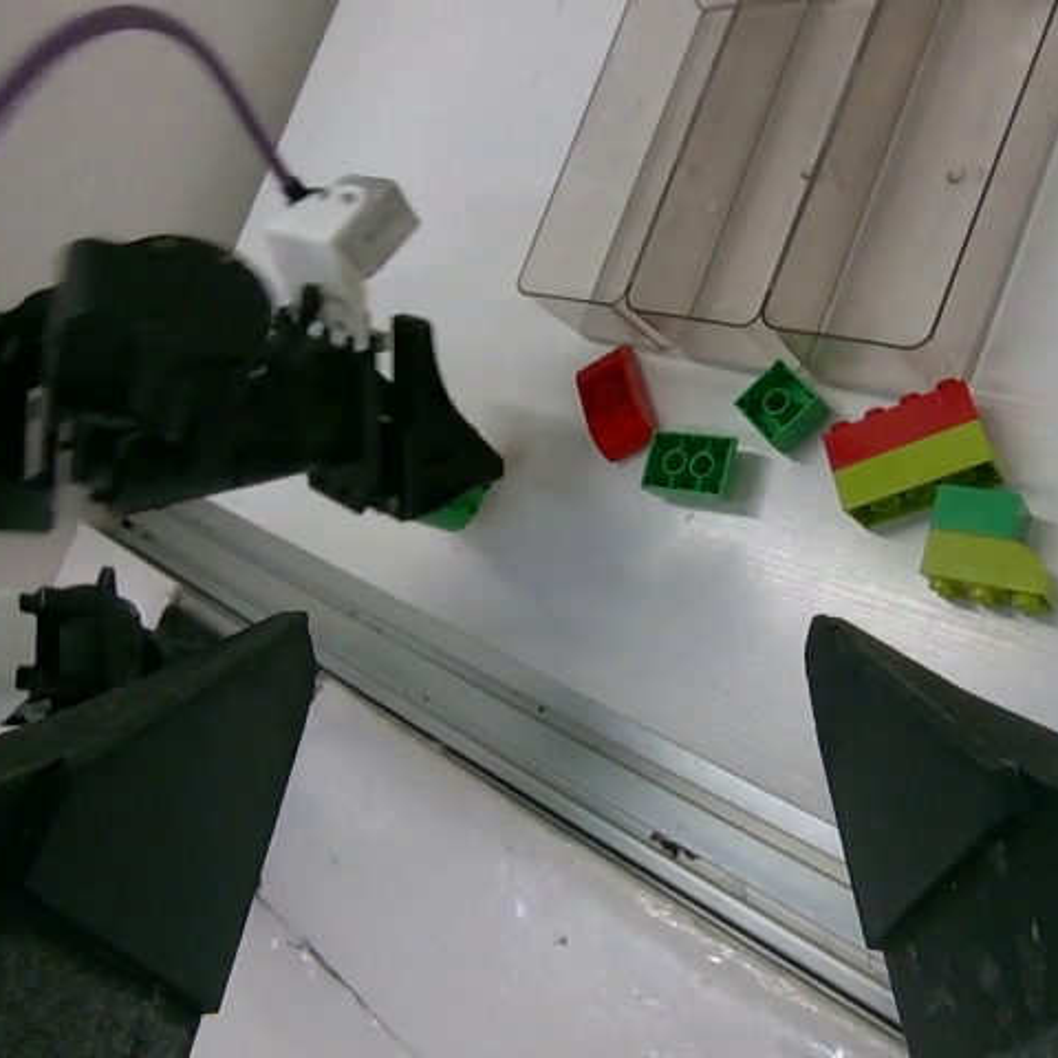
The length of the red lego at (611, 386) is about 2.2 inches.
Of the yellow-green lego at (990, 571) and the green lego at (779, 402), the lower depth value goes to the yellow-green lego.
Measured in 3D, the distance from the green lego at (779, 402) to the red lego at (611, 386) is 3.8 inches.
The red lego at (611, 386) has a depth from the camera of 18.7 inches.
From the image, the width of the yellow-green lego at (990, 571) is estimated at 1.0 inches.
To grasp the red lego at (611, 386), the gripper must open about 1.4 inches.
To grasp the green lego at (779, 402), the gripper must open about 1.5 inches.
